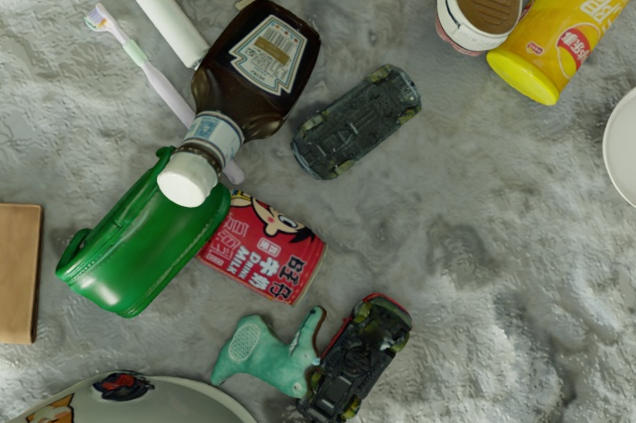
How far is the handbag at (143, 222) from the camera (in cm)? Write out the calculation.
Opposite edges: (219, 184), (102, 308)
Physical size ≈ 13.3 cm
Apparent size = √((219 − 102)² + (308 − 184)²) = 170 px
Focal length ≈ 850 px
Distance = focal length × physical size / apparent size = 850 × 13.3 / 170 = 66.5 cm
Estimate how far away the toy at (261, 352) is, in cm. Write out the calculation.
Opposite edges: (215, 363), (320, 362)
Physical size ≈ 8.6 cm
Apparent size = √((320 − 215)² + (363 − 362)²) = 105 px
Distance = focal length × physical size / apparent size = 850 × 8.6 / 105 = 69.6 cm
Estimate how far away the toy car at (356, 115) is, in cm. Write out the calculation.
Opposite edges: (299, 164), (412, 80)
Physical size ≈ 12.0 cm
Apparent size = √((412 − 299)² + (164 − 80)²) = 141 px
Distance = focal length × physical size / apparent size = 850 × 12.0 / 141 = 72.3 cm
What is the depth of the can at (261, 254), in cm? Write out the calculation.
Opposite edges: (219, 226), (313, 278)
Physical size ≈ 8.8 cm
Apparent size = √((313 − 219)² + (278 − 226)²) = 107 px
Distance = focal length × physical size / apparent size = 850 × 8.8 / 107 = 69.9 cm
